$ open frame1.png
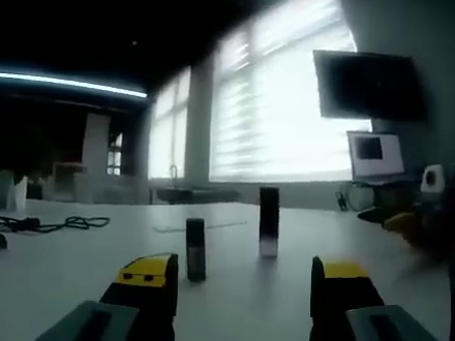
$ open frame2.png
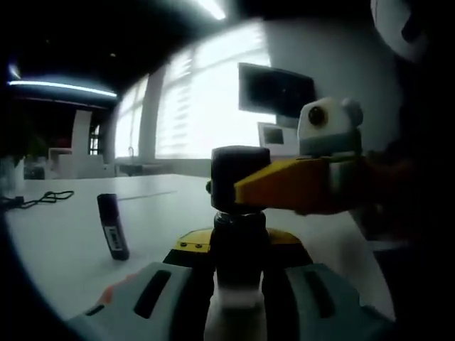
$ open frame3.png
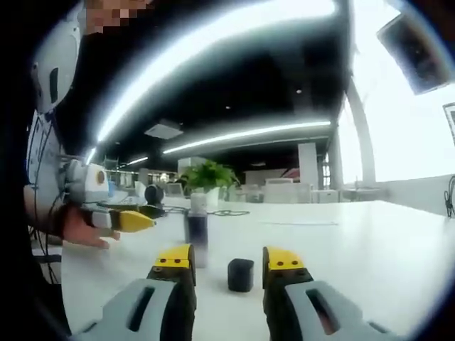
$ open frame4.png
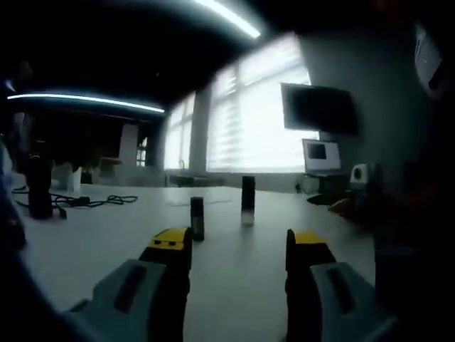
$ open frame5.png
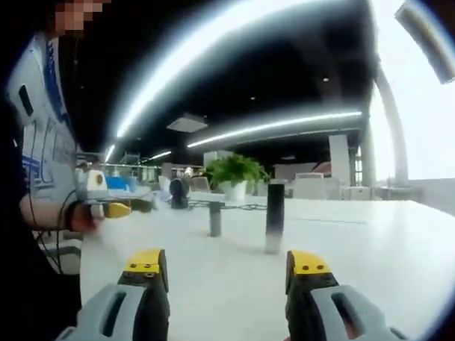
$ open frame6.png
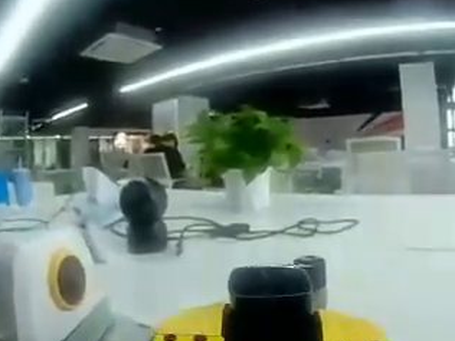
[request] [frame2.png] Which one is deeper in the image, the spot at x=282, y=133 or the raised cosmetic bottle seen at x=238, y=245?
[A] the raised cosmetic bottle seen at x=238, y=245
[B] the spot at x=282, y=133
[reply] [B] the spot at x=282, y=133
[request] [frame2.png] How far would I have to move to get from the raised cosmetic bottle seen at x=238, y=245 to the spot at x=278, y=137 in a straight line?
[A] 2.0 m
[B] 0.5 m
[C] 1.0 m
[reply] [C] 1.0 m
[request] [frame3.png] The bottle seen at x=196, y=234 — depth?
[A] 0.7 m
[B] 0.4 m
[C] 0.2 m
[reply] [C] 0.2 m
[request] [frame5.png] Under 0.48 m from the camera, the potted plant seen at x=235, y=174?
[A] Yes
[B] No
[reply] [B] No
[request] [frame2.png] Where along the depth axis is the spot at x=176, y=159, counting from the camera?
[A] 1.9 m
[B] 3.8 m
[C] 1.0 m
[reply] [A] 1.9 m
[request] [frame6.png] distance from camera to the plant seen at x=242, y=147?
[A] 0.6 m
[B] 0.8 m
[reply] [B] 0.8 m
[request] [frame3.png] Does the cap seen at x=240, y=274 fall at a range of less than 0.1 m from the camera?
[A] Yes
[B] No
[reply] [B] No
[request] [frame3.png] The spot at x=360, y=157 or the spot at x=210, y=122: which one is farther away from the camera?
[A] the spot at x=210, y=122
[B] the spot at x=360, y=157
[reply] [A] the spot at x=210, y=122
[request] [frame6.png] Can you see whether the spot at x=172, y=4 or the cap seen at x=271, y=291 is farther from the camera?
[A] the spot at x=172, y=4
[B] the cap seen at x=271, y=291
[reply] [A] the spot at x=172, y=4
